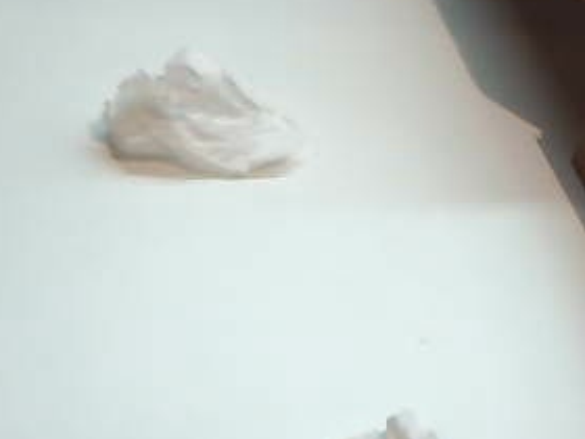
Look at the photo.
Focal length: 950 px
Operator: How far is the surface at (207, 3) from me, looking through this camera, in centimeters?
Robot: Roughly 48.3 cm.
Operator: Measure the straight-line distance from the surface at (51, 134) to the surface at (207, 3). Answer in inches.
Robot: Straight line: 4.7 in.
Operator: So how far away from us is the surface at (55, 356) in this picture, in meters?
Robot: About 0.346 m.
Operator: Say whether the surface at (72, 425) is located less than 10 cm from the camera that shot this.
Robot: No.
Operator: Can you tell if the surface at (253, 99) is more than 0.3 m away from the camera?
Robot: Yes.
